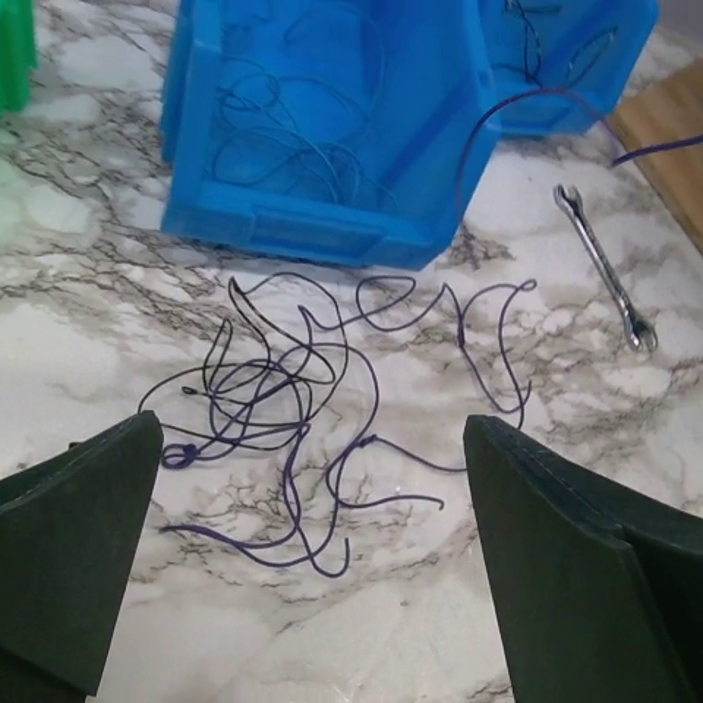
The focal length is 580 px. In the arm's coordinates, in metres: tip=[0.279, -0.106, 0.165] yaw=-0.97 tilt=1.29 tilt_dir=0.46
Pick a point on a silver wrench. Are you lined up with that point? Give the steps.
Silver wrench: pixel (640, 336)
Going straight down, the gripper lands at: (199, 503)
Offset right in the picture ≈ 0.331 m
Offset up in the picture ≈ 0.143 m
Picture right, in the arm's axes = (cos(yaw), sin(yaw)) = (cos(-0.97), sin(-0.97)) = (0.565, -0.825)
Picture up, in the arm's axes = (-sin(yaw), cos(yaw)) = (0.825, 0.565)
Move = offset right · picture right + offset up · picture up = 0.331 · (0.565, -0.825) + 0.143 · (0.825, 0.565) = (0.305, -0.192) m
Target = tip + move = (0.279, -0.106) + (0.305, -0.192) = (0.584, -0.298) m
Length of the move = √(0.305² + (-0.192)²) = 0.360 m
Lined up (within 0.02 m)? 0.360 ≥ 0.02, so no
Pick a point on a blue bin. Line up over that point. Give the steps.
Blue bin: pixel (318, 117)
Going straight down, the gripper lands at: (199, 503)
Offset right in the picture ≈ 0.054 m
Offset up in the picture ≈ 0.249 m
Picture right, in the arm's axes = (cos(yaw), sin(yaw)) = (cos(-0.97), sin(-0.97)) = (0.565, -0.825)
Picture up, in the arm's axes = (-sin(yaw), cos(yaw)) = (0.825, 0.565)
Move = offset right · picture right + offset up · picture up = 0.054 · (0.565, -0.825) + 0.249 · (0.825, 0.565) = (0.236, 0.096) m
Target = tip + move = (0.279, -0.106) + (0.236, 0.096) = (0.515, -0.010) m
Length of the move = √(0.236² + 0.096²) = 0.255 m
Lined up before moving (within 0.02 m)? 0.255 ≥ 0.02, so no
